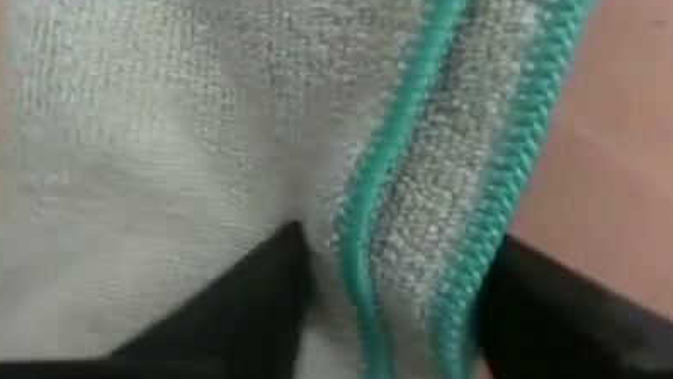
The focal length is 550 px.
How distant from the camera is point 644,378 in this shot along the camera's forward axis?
0.054m

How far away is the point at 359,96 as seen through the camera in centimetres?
10.4

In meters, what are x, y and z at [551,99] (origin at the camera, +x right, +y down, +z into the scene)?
(0.036, -0.015, 0.091)

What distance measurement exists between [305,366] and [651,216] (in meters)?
0.071

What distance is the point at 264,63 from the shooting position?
112mm

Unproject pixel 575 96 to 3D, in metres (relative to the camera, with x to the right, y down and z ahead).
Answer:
(0.040, -0.016, 0.091)

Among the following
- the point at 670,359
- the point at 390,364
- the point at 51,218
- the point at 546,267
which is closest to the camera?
the point at 670,359

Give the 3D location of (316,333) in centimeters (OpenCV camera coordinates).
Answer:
(-0.4, 2.9, 11.4)

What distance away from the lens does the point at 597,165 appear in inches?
3.59

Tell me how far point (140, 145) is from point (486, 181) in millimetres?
76

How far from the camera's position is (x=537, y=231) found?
0.096 m

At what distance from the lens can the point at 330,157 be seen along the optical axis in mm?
107

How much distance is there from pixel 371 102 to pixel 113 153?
0.205 ft

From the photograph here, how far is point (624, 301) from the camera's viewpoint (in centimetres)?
7.1

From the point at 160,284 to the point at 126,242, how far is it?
13 millimetres

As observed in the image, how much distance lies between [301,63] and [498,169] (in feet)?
0.142

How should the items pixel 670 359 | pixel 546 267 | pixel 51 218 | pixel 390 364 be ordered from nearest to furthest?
1. pixel 670 359
2. pixel 546 267
3. pixel 390 364
4. pixel 51 218

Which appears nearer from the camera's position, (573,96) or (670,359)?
(670,359)

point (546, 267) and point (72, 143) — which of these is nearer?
point (546, 267)

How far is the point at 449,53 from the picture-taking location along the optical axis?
0.095m

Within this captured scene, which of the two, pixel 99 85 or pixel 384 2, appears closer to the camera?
pixel 384 2

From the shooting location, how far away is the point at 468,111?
9.6 centimetres

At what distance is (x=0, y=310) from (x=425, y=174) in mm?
115
